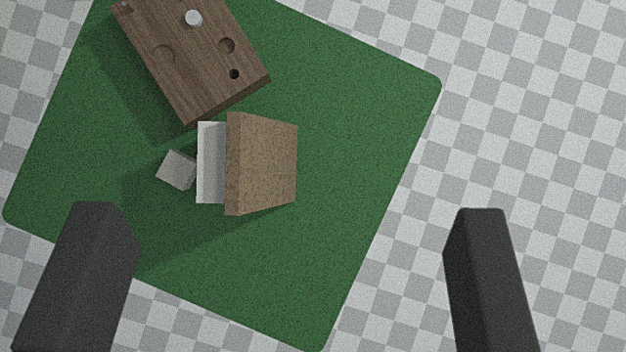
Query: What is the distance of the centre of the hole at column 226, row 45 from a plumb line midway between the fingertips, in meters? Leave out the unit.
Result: 0.136
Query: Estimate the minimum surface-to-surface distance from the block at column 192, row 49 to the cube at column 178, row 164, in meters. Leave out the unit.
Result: 0.028
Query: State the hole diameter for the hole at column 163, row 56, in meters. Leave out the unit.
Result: 0.022
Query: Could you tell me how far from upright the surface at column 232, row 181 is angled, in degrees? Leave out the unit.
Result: 72
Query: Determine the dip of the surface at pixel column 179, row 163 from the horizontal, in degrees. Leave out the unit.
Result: 0
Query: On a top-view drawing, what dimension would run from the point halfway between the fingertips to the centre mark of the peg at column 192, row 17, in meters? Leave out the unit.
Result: 0.171
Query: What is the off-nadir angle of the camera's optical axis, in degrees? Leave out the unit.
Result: 3
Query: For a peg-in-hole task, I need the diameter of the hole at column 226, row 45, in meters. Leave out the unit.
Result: 0.016
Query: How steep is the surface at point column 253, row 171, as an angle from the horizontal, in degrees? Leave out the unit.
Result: 72
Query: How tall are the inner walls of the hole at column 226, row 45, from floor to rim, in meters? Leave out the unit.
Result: 0.009
